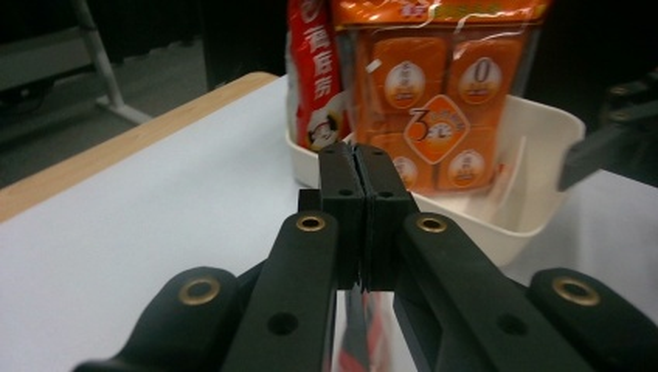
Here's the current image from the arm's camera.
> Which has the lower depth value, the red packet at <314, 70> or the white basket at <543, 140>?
The red packet.
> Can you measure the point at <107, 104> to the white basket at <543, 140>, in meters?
~1.893 m.
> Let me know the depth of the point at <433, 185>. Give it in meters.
~0.315 m.
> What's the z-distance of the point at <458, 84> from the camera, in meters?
~0.280 m.
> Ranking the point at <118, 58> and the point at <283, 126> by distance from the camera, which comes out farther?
The point at <118, 58>.
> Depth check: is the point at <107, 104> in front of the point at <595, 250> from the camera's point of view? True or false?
False.
